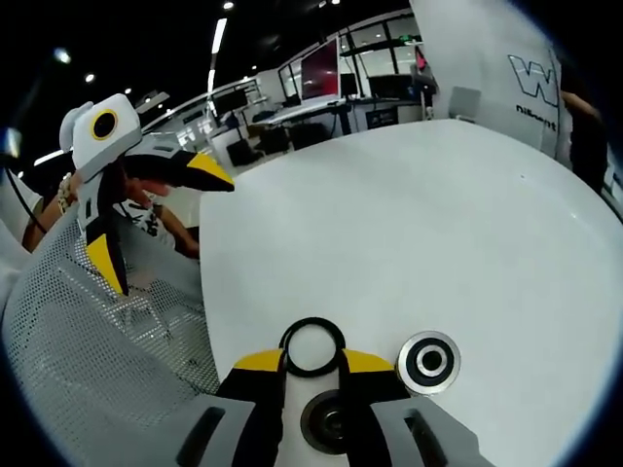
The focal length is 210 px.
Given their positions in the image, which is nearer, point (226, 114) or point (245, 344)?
point (245, 344)

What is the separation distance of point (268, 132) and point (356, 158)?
342.8 cm

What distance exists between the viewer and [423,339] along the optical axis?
106 mm

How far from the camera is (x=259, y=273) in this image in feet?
0.668

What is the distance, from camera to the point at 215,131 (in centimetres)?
311.2

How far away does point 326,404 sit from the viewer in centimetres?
9.2

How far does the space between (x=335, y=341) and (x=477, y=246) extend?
171mm

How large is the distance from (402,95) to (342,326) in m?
2.834

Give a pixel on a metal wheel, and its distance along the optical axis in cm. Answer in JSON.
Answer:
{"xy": [329, 420], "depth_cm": 8.3}

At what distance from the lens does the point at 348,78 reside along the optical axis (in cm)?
192.3

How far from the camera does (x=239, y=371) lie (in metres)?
0.082

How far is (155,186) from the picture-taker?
17.1 cm

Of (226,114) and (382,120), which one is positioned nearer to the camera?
(382,120)

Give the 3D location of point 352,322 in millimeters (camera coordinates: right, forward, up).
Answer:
(29, 146, -55)

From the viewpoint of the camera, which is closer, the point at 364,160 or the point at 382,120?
the point at 364,160

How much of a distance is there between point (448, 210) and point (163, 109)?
5.656m

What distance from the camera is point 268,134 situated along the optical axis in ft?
10.329

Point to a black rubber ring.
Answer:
[313,322]

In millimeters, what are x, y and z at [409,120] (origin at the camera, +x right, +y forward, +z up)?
(1053, 1764, 1420)
